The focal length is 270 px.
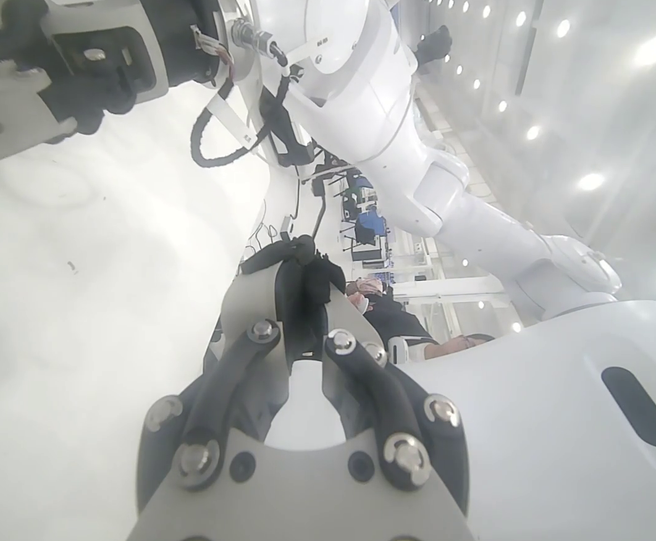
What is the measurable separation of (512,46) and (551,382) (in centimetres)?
626.7

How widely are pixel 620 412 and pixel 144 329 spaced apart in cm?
49.0

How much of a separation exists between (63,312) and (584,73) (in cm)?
560.2

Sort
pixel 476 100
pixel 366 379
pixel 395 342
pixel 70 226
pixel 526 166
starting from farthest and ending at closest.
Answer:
pixel 476 100 → pixel 526 166 → pixel 395 342 → pixel 70 226 → pixel 366 379

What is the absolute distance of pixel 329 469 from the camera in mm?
58

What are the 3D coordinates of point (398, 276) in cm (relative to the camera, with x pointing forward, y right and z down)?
(585.4, 143.1, 12.3)

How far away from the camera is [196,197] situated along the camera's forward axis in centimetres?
40.8

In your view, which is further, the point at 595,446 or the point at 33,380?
the point at 595,446

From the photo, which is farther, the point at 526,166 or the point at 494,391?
the point at 526,166

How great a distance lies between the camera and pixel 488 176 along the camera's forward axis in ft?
16.672

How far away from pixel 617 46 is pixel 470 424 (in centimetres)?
520.4

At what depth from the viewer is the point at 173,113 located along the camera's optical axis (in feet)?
1.230

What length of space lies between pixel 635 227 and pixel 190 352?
16.674 ft

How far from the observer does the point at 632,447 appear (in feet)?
0.875

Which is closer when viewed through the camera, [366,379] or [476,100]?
[366,379]

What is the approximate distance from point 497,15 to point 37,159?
6778 mm

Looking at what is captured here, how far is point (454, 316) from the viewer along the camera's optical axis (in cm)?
520.8

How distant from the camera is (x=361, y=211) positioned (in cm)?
533.5

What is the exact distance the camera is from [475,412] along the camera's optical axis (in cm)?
34.1

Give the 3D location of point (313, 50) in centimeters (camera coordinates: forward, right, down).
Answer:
(19.4, -1.1, -15.5)

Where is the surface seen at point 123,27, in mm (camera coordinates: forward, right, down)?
(122, -96, -113)

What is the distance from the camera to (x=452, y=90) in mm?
5910

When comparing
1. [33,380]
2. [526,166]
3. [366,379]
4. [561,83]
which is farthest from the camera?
[526,166]
